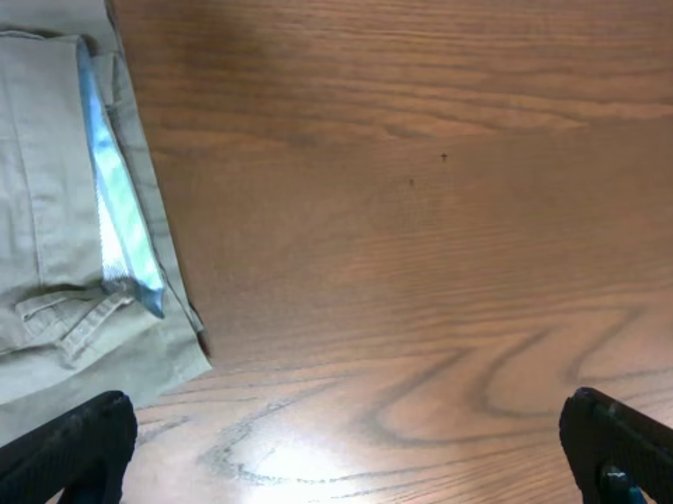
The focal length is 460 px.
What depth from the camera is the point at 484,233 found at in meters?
0.387

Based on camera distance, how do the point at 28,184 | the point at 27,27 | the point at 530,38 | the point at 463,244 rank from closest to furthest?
the point at 28,184
the point at 27,27
the point at 463,244
the point at 530,38

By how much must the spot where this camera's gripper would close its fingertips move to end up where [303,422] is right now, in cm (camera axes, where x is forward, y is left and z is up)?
(24.2, 2.6, -9.2)

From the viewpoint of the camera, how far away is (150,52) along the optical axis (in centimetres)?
32.9

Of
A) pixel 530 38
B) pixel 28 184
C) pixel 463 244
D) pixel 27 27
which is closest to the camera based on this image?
pixel 28 184

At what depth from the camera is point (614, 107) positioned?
434mm

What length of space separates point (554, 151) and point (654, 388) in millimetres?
245

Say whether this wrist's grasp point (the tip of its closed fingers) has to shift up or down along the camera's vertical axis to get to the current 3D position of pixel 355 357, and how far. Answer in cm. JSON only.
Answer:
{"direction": "down", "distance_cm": 4.8}

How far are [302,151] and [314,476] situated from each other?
24.4cm

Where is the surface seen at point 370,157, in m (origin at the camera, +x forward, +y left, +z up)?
(0.366, -0.028, 0.076)

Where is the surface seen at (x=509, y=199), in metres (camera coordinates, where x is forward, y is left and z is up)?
(0.396, -0.152, 0.046)

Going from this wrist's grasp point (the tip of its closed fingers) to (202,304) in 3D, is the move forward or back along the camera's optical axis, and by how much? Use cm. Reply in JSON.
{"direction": "forward", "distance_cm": 23.0}

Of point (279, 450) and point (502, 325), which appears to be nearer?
point (279, 450)

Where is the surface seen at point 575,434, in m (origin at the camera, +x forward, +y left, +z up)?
(0.090, -0.048, -0.037)

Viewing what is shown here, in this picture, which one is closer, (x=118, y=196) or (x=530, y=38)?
(x=118, y=196)

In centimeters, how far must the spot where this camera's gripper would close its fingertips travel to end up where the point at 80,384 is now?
24.9

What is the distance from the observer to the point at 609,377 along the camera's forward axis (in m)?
0.410

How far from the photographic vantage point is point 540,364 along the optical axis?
392 mm

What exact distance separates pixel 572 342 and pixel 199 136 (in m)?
0.360

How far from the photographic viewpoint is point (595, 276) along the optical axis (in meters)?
0.414

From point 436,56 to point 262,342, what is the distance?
278 millimetres

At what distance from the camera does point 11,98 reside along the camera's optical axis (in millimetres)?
260

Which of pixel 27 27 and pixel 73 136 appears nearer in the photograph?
pixel 73 136

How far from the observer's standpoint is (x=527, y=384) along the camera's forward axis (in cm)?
38.7

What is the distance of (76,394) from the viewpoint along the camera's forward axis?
28.3 cm

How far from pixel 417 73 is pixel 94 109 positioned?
0.809 feet

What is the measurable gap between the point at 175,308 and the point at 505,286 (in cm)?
26.6
